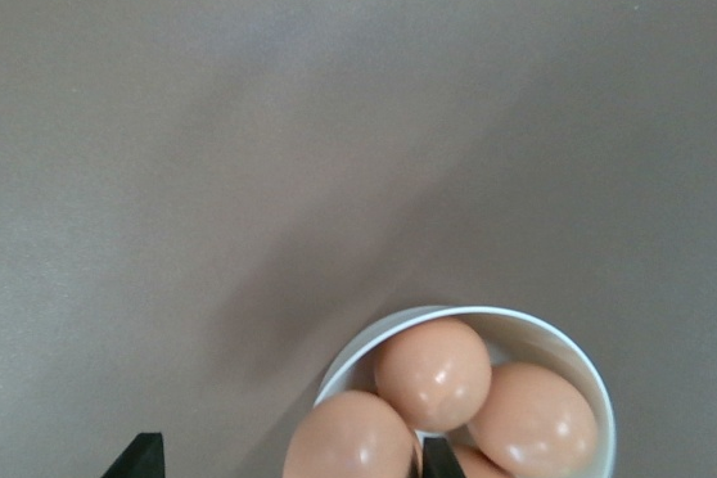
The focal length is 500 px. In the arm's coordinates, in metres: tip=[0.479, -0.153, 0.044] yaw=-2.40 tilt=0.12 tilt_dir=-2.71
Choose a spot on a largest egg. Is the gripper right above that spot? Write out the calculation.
Largest egg: pixel (350, 473)
Going straight down, the gripper lands at: (295, 451)
Offset right in the image ≈ 0.014 m
Offset up in the image ≈ 0.006 m (measured in the arm's xy plane; from this camera angle, the point appears below the landing spot)
Image right, in the arm's axes = (cos(yaw), sin(yaw)) = (cos(-2.40), sin(-2.40)) = (-0.737, -0.675)
Image up, in the arm's axes = (-sin(yaw), cos(yaw)) = (0.675, -0.737)
Move = offset right × image right + offset up × image up = 0.014 × (-0.737, -0.675) + 0.006 × (0.675, -0.737) = (-0.006, -0.014) m
Goal = tip + move = (0.479, -0.153) + (-0.006, -0.014) = (0.473, -0.167) m
Length of the move = √((-0.006)² + (-0.014)²) = 0.015 m
Lined up (within 0.02 m)? 0.015 < 0.02, so yes
